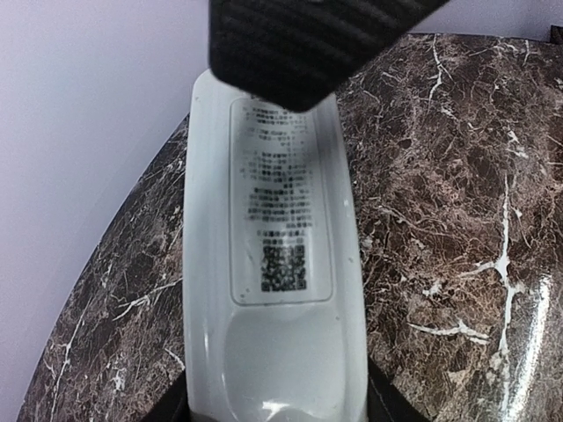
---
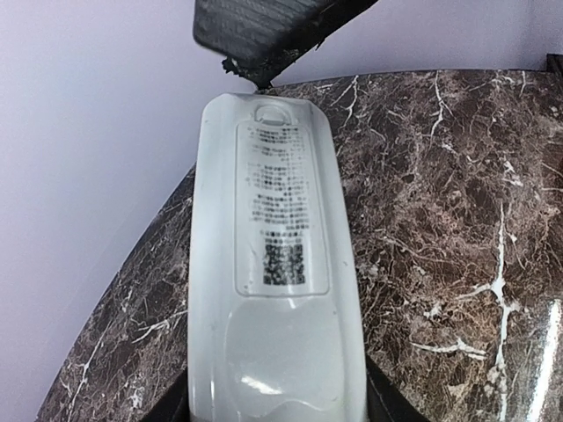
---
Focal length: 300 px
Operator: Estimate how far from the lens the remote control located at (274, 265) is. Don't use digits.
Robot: three inches
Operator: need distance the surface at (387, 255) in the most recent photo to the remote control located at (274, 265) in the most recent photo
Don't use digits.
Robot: ten inches
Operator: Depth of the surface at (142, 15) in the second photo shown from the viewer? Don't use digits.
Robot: twenty-one inches
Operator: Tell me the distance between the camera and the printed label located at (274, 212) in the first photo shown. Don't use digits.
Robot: three inches
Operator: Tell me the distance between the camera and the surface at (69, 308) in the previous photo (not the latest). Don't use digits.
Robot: seventeen inches
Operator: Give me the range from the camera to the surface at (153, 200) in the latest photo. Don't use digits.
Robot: twenty-four inches
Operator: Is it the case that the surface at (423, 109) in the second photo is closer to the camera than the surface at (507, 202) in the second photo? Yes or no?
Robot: no
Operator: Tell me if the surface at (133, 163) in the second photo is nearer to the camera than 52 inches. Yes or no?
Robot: yes
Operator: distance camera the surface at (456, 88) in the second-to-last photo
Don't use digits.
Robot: thirteen inches
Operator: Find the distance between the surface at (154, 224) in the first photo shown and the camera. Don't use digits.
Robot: eighteen inches
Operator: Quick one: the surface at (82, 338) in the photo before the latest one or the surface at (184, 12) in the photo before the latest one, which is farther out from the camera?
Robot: the surface at (184, 12) in the photo before the latest one
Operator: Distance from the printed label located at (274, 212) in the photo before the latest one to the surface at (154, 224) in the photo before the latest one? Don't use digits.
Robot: sixteen inches
